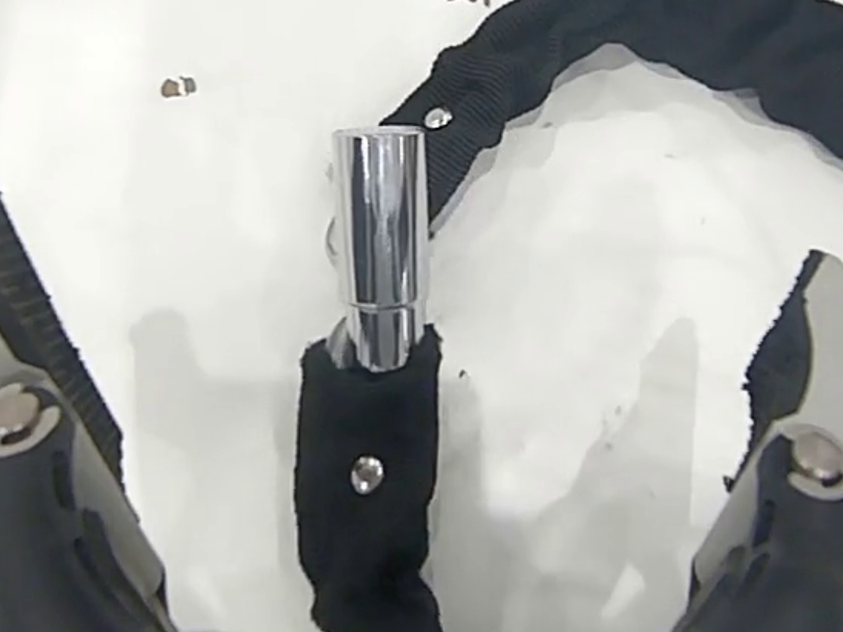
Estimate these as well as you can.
- Find the distance between the silver cylinder near <377, 163> and the camera.
(A) 136 millimeters
(B) 89 millimeters
- A
- Looking at the picture, what's the actual width of the silver cylinder near <377, 163>? A rough figure will do.
- 17 millimeters
- Next: overall length of the silver cylinder near <377, 163>.
(A) 46 millimeters
(B) 76 millimeters
(C) 27 millimeters
- A
